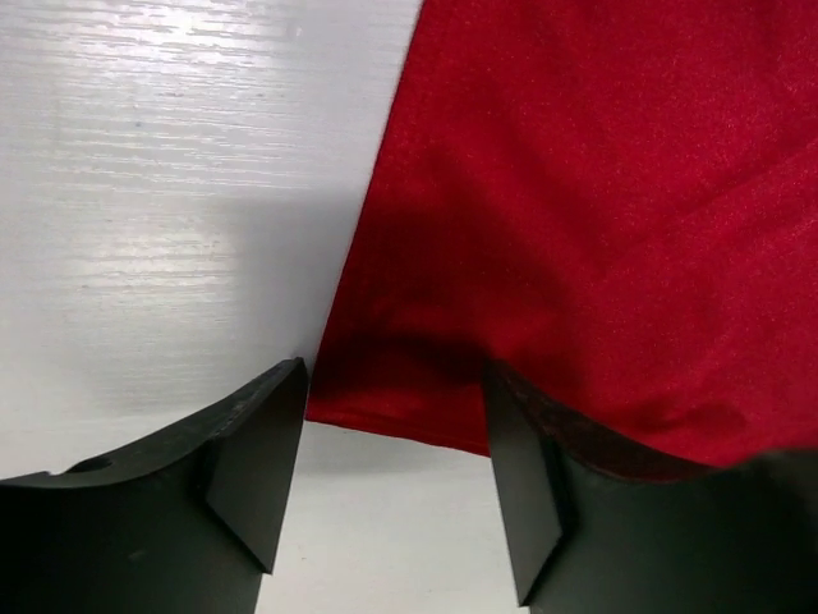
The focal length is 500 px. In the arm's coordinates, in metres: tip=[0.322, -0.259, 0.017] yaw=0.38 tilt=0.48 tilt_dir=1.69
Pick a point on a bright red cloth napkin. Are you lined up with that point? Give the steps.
Bright red cloth napkin: pixel (589, 214)
Where the gripper would land: (391, 360)
Offset right in the image: about 0.057 m
Offset up in the image: about 0.044 m
Image right, in the arm's axes = (cos(yaw), sin(yaw)) = (cos(0.38), sin(0.38)) = (0.929, 0.371)
Image up, in the arm's axes = (-sin(yaw), cos(yaw)) = (-0.371, 0.929)
Move = offset right * image right + offset up * image up = 0.057 * (0.929, 0.371) + 0.044 * (-0.371, 0.929) = (0.037, 0.062) m
New position = tip + move = (0.322, -0.259) + (0.037, 0.062) = (0.359, -0.197) m
Length of the move = sqrt(0.037^2 + 0.062^2) = 0.072 m
Lined up (within 0.02 m)? 0.072 >= 0.02, so no
